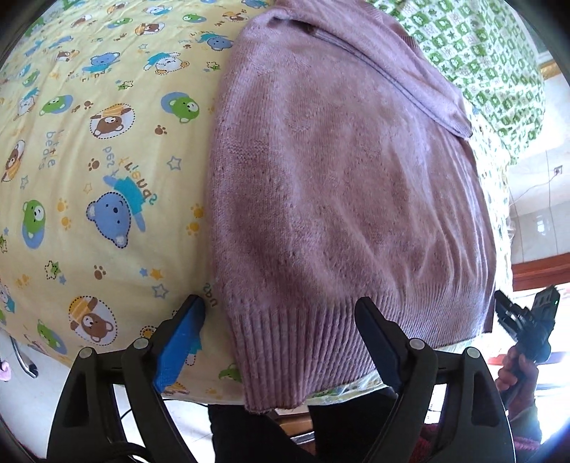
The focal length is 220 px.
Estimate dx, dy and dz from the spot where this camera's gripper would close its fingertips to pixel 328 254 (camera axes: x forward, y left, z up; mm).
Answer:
(1, -29, 24)

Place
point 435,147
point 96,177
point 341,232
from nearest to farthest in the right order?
point 96,177 < point 341,232 < point 435,147

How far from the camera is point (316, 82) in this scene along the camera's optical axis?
168 millimetres

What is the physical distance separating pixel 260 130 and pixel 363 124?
11.4 centimetres

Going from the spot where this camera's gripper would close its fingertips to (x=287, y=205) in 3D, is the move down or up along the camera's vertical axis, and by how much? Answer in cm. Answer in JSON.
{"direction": "up", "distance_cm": 5.3}

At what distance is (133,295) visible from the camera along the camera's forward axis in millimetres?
93

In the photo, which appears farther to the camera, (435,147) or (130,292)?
(435,147)

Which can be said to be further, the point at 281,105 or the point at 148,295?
the point at 281,105

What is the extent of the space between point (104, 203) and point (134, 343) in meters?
0.077

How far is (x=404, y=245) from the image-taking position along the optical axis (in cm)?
16.9

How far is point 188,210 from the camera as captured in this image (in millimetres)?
111

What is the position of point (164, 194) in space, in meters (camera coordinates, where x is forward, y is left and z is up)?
(0.106, 0.064, 0.023)

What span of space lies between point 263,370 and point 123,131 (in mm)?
172

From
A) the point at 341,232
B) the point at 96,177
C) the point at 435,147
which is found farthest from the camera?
the point at 435,147

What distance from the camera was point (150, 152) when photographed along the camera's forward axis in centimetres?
10.6

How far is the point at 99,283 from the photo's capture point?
3.34 inches

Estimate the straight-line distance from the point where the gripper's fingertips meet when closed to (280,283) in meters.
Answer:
0.018

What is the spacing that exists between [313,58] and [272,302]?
0.238 m

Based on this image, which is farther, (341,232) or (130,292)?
(341,232)

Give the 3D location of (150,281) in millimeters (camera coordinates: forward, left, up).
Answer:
(98, 68, -23)

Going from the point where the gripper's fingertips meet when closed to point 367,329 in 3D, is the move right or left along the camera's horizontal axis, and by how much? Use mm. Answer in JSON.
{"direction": "right", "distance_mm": 41}

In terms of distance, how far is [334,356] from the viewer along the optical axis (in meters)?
0.128

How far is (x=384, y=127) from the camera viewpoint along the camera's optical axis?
0.658 ft

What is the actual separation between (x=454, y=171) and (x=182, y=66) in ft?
1.309

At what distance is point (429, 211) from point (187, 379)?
0.863 ft

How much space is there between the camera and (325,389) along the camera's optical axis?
13.4 cm

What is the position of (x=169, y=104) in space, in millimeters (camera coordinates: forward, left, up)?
(116, 77, 91)
